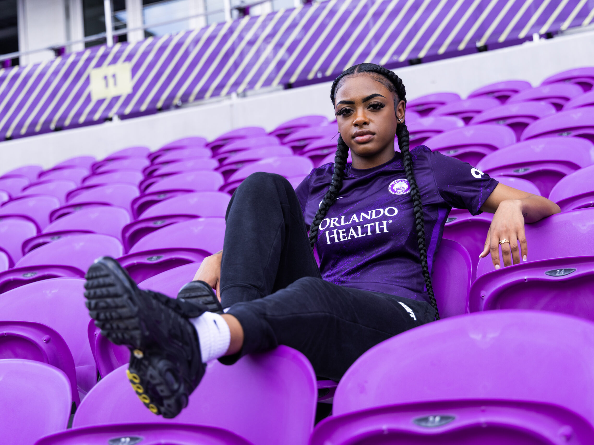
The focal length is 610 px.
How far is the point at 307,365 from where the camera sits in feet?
3.72

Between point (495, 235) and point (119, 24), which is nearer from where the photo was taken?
point (495, 235)

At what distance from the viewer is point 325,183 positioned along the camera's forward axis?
2.05 metres

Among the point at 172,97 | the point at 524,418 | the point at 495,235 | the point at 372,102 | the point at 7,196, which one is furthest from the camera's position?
the point at 172,97

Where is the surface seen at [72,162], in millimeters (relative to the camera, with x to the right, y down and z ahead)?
(-2288, -611, 6241)

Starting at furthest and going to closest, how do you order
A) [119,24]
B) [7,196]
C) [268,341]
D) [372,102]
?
1. [119,24]
2. [7,196]
3. [372,102]
4. [268,341]

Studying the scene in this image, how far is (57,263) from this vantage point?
100 inches

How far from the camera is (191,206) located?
3007 millimetres

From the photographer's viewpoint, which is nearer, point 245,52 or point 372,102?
point 372,102

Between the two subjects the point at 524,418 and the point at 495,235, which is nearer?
the point at 524,418

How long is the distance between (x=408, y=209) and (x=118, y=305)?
1.04 m

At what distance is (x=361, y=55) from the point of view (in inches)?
250

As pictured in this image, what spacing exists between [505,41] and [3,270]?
16.6ft

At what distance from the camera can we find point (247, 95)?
7156 millimetres

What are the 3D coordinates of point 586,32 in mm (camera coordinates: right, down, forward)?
(2750, -1811, 5747)

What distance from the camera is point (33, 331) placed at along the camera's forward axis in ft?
5.70

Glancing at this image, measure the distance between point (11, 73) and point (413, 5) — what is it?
5139 millimetres

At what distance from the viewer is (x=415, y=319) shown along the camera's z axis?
155 cm

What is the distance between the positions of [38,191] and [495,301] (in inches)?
159

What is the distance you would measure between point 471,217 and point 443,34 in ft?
15.2

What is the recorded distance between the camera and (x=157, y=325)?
3.42 ft

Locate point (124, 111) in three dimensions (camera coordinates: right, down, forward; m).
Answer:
(-2.04, -1.32, 7.25)

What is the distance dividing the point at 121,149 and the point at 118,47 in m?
1.44
